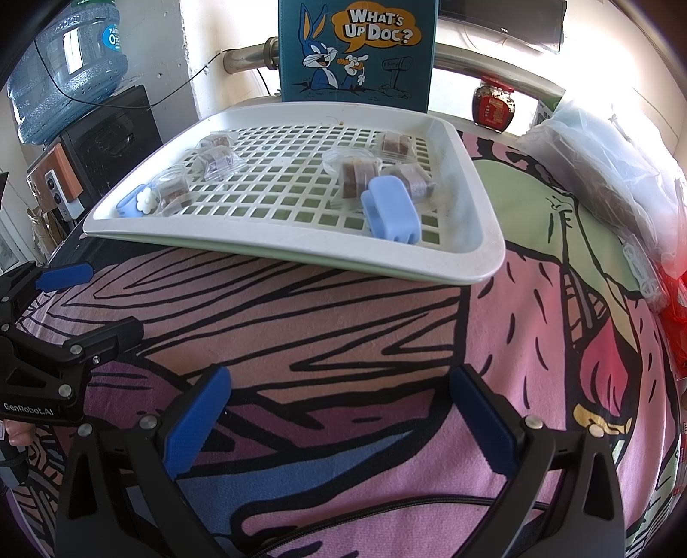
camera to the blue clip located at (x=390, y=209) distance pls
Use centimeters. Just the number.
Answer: 12.7
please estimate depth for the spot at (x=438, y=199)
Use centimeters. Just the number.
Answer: 17.6
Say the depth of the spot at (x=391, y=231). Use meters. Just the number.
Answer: 0.127
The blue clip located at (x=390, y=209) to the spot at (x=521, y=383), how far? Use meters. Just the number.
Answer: 0.114
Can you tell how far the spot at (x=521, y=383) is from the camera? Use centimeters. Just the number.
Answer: 10.6
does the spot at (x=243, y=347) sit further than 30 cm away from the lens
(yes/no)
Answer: No.
